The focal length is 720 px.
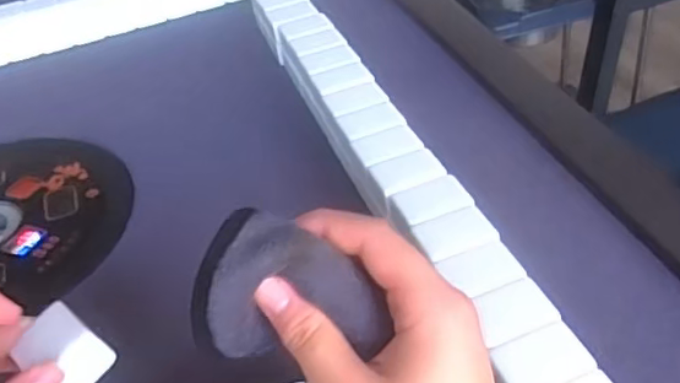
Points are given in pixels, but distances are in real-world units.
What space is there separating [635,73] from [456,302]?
1308mm

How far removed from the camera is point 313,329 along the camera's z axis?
0.28m

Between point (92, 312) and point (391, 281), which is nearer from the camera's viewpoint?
point (391, 281)

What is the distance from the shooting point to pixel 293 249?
10.87 inches

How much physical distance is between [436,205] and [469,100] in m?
0.19

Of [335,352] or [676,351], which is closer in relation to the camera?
[335,352]

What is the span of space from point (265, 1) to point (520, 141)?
313 millimetres

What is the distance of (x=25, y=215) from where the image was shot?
23.13 inches

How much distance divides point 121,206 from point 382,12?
35.4cm

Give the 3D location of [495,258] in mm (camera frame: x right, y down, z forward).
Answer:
(93, 40, 425)

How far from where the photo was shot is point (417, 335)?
0.27 metres

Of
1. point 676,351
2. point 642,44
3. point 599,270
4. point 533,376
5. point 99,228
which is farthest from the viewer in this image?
point 642,44

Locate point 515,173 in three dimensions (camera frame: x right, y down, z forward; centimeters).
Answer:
(13.5, -1.4, 54.3)

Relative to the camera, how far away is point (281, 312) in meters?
0.29

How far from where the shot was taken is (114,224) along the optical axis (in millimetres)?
564

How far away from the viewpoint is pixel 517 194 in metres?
0.53

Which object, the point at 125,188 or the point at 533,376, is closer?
the point at 533,376

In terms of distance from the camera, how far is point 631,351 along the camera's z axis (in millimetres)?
417

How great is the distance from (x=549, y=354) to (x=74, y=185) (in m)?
0.42

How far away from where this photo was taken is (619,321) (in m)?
0.43

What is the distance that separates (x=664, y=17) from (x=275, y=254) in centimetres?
179.9

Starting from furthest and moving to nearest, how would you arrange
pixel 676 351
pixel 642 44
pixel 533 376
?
pixel 642 44 → pixel 676 351 → pixel 533 376

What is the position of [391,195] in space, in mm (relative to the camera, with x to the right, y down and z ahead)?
(35, 3, 478)
